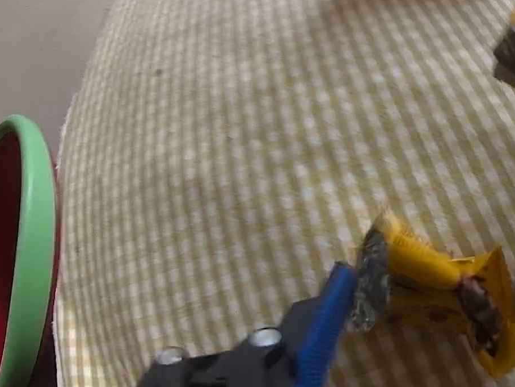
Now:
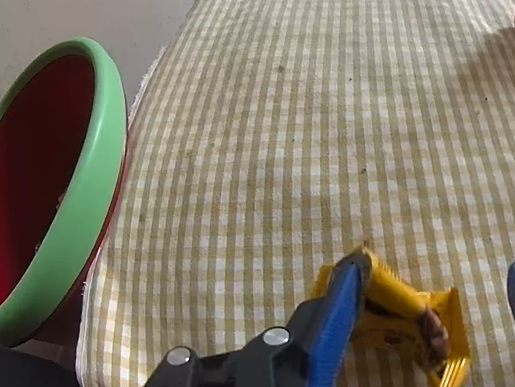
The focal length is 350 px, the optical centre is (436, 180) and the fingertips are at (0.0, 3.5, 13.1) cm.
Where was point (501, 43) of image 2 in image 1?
out of view
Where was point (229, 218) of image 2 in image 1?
[132, 223]
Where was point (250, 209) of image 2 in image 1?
[146, 210]
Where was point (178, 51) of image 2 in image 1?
[83, 92]
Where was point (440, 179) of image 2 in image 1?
[301, 123]
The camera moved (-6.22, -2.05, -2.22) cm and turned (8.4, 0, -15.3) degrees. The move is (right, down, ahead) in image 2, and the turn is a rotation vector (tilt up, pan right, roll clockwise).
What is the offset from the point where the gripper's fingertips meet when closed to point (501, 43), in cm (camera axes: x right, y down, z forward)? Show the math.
Same point in image 1: out of view, so can't triangulate
Depth ≈ 26.0 cm
Right of the camera ≈ 5.2 cm
Down from the camera ≈ -10.9 cm
From the fingertips = (right, down, depth) − fingertips = (5.2, -10.9, 26.0) − (0.0, 3.5, 13.1) = (5.2, -14.4, 12.9) cm
Between the fingers? no
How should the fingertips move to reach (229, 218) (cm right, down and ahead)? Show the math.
Same point in image 1: (132, 223)
Lens distortion: too large to triangulate
Depth ≈ 15.4 cm
Right of the camera ≈ -10.4 cm
Down from the camera ≈ 1.9 cm
From the fingertips = (right, down, depth) − fingertips = (-10.4, 1.9, 15.4) − (0.0, 3.5, 13.1) = (-10.4, -1.6, 2.3) cm
Between the fingers? no
